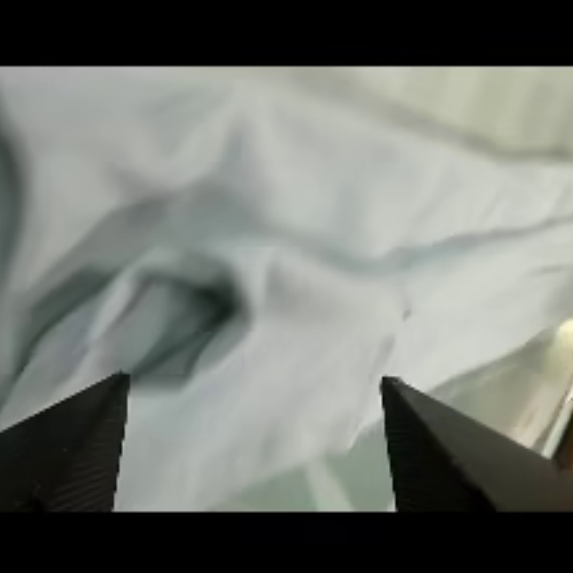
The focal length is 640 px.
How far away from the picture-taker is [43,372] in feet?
0.670

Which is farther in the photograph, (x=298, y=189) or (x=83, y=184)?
(x=298, y=189)

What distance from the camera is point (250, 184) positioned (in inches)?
9.53

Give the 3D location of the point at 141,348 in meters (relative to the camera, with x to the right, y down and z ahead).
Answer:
(-0.054, 0.023, 0.235)

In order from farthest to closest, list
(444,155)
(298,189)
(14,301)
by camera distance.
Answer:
(444,155) → (298,189) → (14,301)

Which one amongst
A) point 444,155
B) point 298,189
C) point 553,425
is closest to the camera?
point 298,189

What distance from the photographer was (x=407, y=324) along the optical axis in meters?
0.410

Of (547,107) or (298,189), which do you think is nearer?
(298,189)

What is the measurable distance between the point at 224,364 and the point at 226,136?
10.4cm

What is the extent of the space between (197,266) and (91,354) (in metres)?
0.051

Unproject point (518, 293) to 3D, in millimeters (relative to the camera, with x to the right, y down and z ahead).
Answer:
(200, 6, 556)

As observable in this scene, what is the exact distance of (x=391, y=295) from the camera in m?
0.375

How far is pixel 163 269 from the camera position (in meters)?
0.226

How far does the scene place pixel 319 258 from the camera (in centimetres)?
30.1

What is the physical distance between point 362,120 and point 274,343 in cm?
10.9

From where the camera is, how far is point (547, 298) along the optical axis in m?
0.629

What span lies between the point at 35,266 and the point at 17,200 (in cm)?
2.2

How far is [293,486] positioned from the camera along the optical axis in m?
0.389

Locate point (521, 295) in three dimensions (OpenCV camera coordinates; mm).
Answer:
(205, 8, 563)

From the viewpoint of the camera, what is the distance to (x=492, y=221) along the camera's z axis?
1.471ft

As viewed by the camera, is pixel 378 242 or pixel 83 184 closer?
pixel 83 184

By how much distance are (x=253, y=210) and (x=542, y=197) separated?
0.336 m

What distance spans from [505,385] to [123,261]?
528 mm
